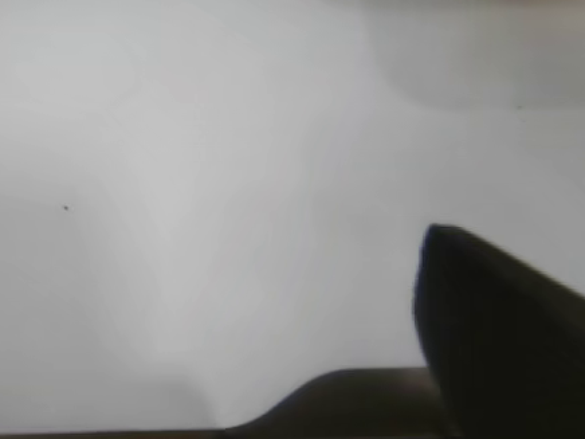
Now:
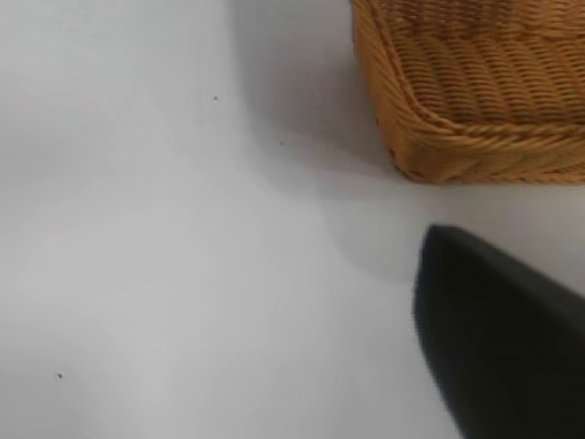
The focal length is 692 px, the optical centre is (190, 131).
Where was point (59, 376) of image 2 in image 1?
[65, 208]
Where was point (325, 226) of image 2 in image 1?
[370, 42]
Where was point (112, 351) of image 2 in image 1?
[122, 184]
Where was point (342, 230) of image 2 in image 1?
[390, 47]
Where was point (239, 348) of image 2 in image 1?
[262, 184]
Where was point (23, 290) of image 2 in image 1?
[21, 112]
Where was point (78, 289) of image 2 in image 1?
[83, 112]
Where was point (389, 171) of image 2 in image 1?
out of view
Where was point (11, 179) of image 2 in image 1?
out of view
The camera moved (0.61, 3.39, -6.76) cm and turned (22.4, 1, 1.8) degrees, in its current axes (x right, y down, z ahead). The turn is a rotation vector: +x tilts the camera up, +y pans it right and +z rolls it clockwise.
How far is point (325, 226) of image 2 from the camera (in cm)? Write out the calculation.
In image 1: (370, 42)
Lens distortion: small
With the camera's turn undone = (370, 42) rotated by (-22.4, -1, -1.8) degrees = (363, 311)
Shift in y = 311 − 226 = 85 px
Pixels from centre = 311 − 131 = 180 px
Depth = (focal length × move down − pixels from centre × move ahead) ÷ shift = (692 × 3.39 − 180 × (-6.76)) ÷ 85 = (2345.88 − (-1216.8)) ÷ 85 = 3562.68 ÷ 85 = 41.9 cm
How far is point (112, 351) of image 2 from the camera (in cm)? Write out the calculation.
In image 1: (122, 184)
Lens distortion: small
With the camera's turn undone = (122, 184) rotated by (-22.4, -1, -1.8) degrees = (107, 483)
Shift in y = 483 − 351 = 132 px
Pixels from centre = 483 − 131 = 352 px
Depth = (focal length × move down − pixels from centre × move ahead) ÷ shift = (692 × 3.39 − 352 × (-6.76)) ÷ 132 = (2345.88 − (-2379.52)) ÷ 132 = 4725.4 ÷ 132 = 35.8 cm
